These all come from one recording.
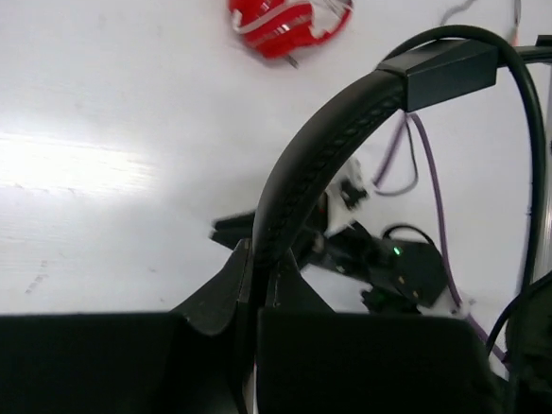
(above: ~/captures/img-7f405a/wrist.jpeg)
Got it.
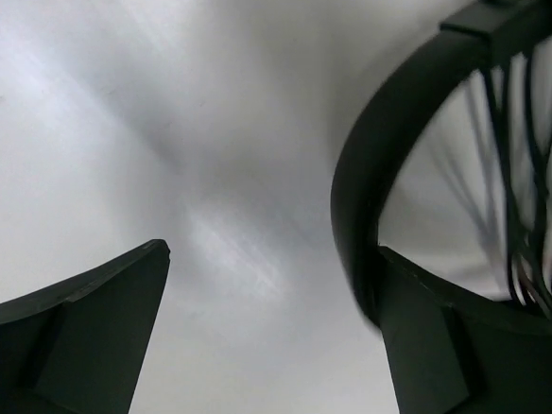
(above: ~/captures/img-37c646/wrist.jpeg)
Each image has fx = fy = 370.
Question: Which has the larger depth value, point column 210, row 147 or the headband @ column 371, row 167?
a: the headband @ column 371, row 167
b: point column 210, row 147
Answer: b

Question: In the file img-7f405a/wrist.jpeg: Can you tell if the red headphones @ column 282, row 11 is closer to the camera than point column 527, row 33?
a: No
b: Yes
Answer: b

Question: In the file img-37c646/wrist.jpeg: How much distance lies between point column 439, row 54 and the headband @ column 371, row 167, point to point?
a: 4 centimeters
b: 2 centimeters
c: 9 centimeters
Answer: a

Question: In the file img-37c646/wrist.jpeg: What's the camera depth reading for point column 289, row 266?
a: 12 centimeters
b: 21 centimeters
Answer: b

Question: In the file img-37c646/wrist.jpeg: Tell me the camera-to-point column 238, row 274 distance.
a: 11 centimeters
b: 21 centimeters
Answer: b

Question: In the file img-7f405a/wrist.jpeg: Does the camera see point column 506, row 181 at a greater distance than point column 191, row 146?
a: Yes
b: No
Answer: a

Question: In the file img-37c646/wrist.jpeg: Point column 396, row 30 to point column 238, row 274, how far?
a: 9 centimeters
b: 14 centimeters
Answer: b

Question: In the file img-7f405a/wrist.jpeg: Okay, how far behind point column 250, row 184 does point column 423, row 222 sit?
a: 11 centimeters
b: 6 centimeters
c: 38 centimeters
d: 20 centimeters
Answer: a

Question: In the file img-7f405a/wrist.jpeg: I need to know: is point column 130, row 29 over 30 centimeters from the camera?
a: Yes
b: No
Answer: a

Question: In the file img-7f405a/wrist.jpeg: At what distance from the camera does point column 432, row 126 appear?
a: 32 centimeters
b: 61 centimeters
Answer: b

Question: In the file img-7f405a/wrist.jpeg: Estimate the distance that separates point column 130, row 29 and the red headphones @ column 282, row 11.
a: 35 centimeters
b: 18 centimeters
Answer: b

